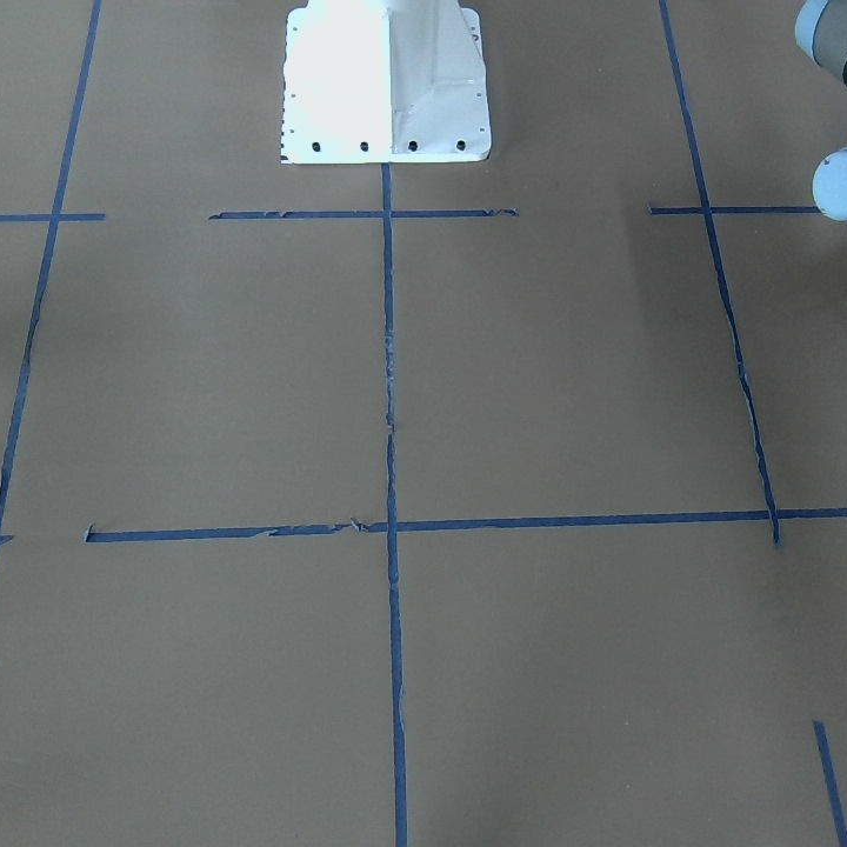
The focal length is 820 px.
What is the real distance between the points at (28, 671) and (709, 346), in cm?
78.5
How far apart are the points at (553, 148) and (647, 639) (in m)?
0.627
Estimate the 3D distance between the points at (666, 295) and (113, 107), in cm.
73.8
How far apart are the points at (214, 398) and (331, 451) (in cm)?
14.1
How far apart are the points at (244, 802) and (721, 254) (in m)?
0.801
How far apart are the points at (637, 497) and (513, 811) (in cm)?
33.1
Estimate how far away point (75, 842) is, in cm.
70.7
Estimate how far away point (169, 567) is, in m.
0.810
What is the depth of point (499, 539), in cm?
83.2
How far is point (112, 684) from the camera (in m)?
0.760
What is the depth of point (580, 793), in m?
0.742
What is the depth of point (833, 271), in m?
0.994
